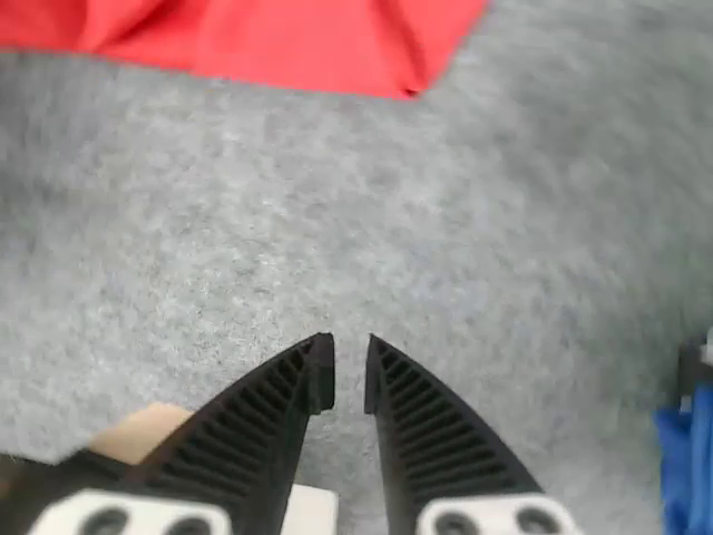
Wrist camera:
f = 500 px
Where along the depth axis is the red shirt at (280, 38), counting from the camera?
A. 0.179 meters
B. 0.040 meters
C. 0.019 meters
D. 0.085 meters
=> A
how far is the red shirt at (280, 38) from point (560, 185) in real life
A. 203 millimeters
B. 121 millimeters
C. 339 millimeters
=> B
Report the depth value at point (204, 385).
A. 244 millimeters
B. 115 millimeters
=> A
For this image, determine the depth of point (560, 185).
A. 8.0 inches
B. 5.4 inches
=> A
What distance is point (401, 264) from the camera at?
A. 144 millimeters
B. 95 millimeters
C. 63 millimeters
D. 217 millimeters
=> D
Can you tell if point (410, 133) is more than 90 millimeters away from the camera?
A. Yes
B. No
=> A
